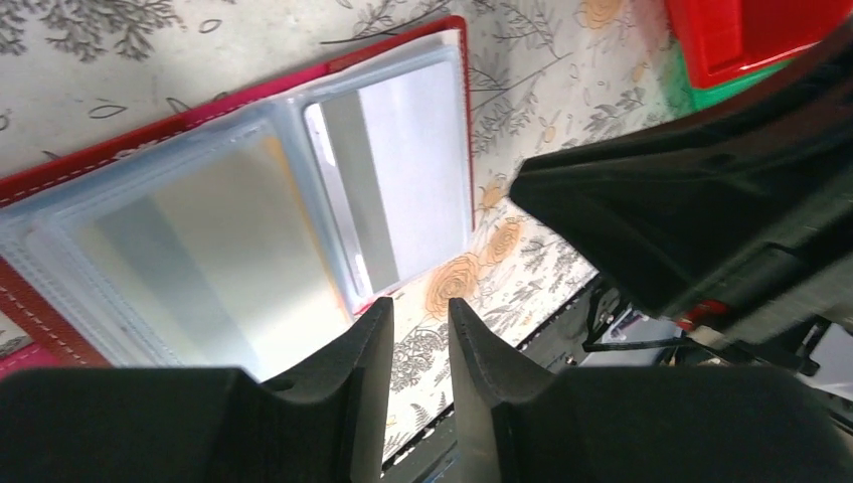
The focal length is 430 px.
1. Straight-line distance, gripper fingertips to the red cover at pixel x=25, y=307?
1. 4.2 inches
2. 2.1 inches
1
